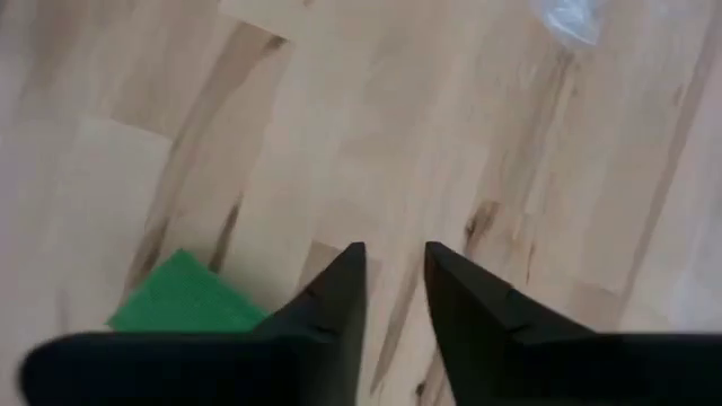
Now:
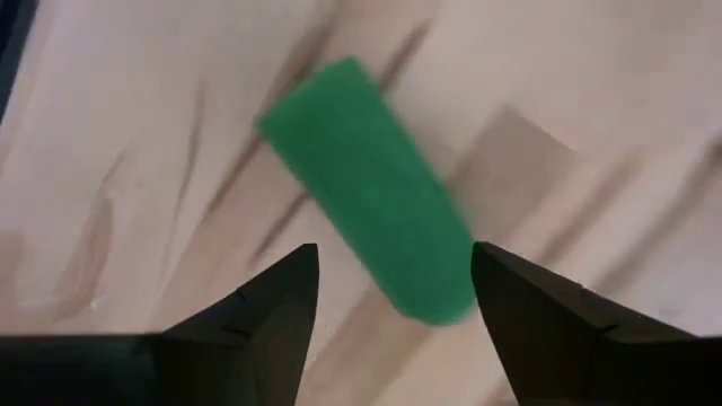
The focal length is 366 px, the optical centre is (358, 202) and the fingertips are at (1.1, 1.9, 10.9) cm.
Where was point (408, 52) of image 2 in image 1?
[229, 230]
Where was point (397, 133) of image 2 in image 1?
[232, 293]
